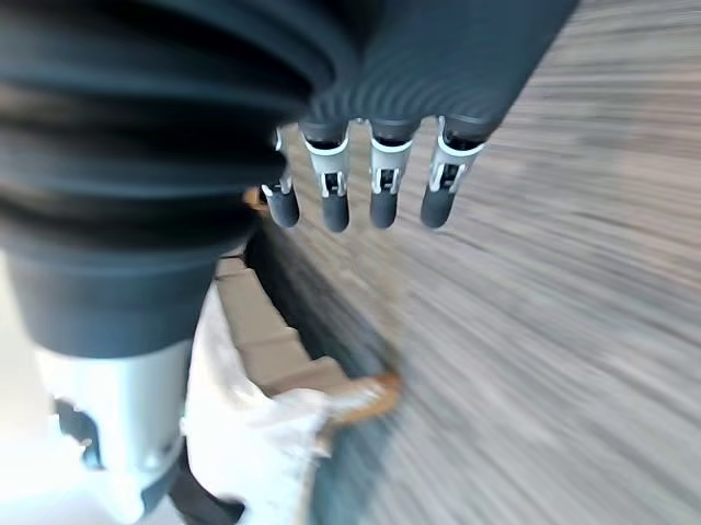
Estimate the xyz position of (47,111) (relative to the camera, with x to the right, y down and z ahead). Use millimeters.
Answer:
(-46, -27, 56)

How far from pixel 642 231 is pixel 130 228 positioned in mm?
653

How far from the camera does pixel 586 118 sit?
0.543 meters

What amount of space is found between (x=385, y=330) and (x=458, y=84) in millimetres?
936

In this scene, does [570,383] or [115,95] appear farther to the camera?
[570,383]

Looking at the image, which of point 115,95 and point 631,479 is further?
point 631,479

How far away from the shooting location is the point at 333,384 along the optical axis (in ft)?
2.761

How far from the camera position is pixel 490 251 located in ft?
2.307

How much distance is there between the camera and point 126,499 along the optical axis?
19.0 cm

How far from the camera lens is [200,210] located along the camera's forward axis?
0.253ft

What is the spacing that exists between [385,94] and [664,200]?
595 mm

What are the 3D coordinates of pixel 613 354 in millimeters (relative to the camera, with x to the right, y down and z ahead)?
(436, 118, 539)

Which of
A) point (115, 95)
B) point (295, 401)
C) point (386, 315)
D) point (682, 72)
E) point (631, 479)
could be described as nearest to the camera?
point (115, 95)

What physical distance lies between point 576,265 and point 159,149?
0.669m

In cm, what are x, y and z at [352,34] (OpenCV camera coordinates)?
(0.3, -4.6, 6.6)

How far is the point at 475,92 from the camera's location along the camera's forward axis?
89mm

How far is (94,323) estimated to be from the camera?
0.085 m

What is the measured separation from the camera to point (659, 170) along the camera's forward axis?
476 mm

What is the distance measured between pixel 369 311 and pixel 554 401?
20.78 inches

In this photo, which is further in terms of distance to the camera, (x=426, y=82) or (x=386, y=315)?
(x=386, y=315)

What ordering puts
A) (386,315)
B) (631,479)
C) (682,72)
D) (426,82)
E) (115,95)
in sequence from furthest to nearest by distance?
(386,315), (631,479), (682,72), (426,82), (115,95)

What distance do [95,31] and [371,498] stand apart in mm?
1286

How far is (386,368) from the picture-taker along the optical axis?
3.268ft
